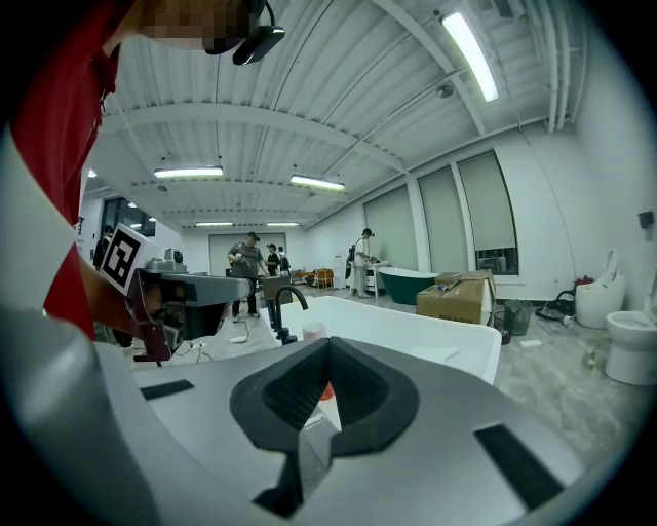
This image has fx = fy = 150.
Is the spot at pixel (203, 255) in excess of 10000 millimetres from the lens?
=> no
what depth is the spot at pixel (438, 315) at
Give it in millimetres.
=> The depth is 1497 millimetres.
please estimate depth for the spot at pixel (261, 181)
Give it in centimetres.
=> It's roughly 342.7 centimetres from the lens.
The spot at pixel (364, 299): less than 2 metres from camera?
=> no
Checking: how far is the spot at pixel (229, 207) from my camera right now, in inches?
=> I'd say 177.9 inches.
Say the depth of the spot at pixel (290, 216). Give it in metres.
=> About 5.642 metres from the camera.
